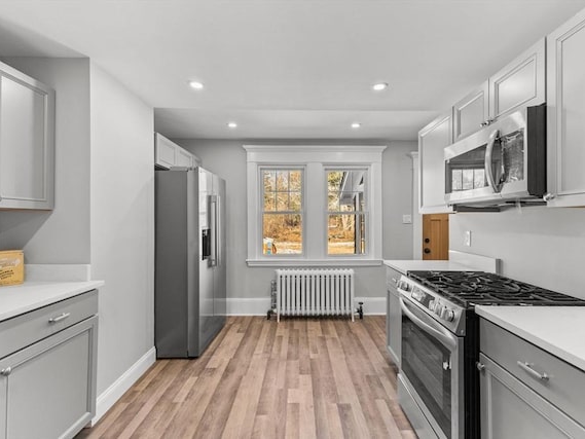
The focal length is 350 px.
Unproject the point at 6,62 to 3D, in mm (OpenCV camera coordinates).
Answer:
(-1857, -1024, 2334)

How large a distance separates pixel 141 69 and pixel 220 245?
2181 millimetres

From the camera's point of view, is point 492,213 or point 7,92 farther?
point 492,213

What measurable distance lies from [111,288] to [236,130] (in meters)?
2.49

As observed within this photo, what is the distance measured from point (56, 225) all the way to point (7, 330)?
92 cm

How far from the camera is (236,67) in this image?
93.6 inches

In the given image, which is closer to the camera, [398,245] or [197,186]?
[197,186]

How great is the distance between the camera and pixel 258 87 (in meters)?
2.71

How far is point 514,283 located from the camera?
6.98ft

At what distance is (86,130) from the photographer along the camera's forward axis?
2285mm

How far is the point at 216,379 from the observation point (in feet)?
9.52

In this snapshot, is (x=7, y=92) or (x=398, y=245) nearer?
(x=7, y=92)

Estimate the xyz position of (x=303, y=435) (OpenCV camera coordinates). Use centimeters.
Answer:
(7, 131, 212)

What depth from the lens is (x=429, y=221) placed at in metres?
4.79

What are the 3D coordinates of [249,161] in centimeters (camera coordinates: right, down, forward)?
(-58, -79, 479)

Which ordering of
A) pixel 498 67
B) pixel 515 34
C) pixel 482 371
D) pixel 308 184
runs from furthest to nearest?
1. pixel 308 184
2. pixel 498 67
3. pixel 515 34
4. pixel 482 371

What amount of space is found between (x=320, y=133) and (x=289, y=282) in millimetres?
1968

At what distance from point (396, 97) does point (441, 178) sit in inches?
31.9

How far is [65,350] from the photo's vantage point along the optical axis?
6.22 ft

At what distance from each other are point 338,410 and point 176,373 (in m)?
1.46

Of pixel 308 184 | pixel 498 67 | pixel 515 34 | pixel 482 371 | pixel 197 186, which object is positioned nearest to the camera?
pixel 482 371

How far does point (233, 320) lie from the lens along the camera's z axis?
4.62 m

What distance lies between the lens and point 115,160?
8.60ft
